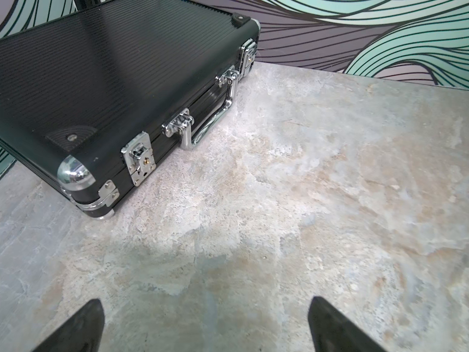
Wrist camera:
the black case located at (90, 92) depth from viewpoint (millimeters)	175
wrist frame vert delta from the gripper's centerline to the black case (millimeters)	77 up
the black case L-R distance from jaws (millimeters)	98 to the left
